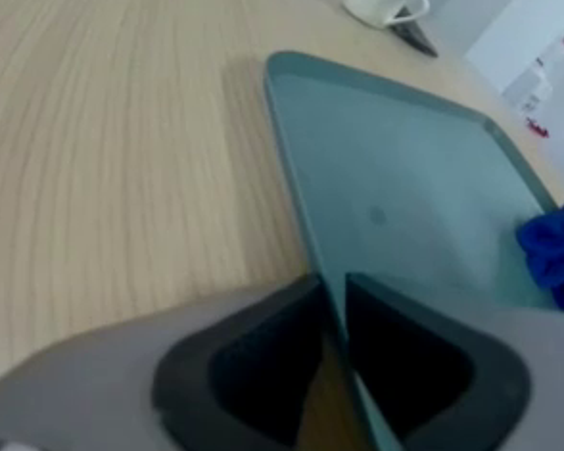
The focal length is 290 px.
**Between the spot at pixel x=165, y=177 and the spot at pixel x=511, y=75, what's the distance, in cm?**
152.1 cm

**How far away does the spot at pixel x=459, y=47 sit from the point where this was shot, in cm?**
80.4 cm

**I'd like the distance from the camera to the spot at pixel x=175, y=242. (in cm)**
10.5 cm

